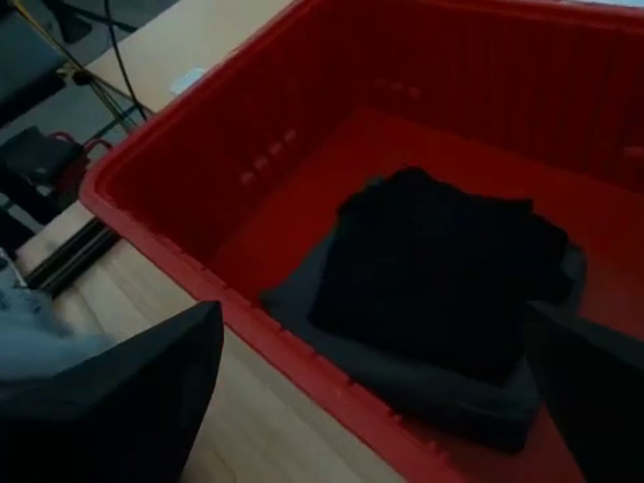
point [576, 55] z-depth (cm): 43
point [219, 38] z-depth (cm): 101
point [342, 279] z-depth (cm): 48
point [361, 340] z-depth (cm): 44
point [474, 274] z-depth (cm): 43
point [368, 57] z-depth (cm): 63
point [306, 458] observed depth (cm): 47
